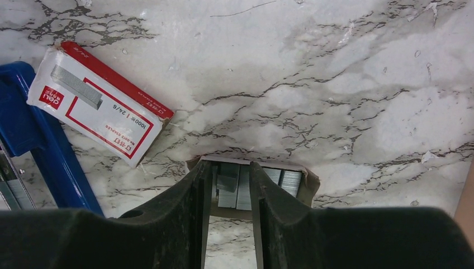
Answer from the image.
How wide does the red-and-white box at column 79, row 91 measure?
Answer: ~3.9 cm
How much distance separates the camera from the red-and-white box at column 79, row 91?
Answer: ~12.9 cm
